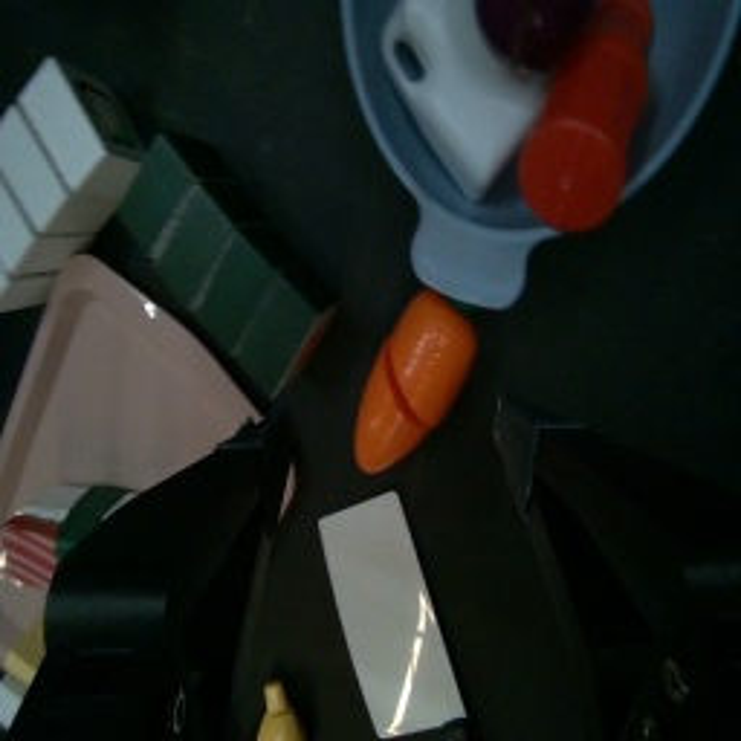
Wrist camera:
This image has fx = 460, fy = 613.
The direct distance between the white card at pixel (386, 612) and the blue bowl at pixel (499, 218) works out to six inches.
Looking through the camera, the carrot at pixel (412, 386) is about eight inches away.
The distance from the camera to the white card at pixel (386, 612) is ten inches.
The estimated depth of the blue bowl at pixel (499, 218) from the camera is seven inches.
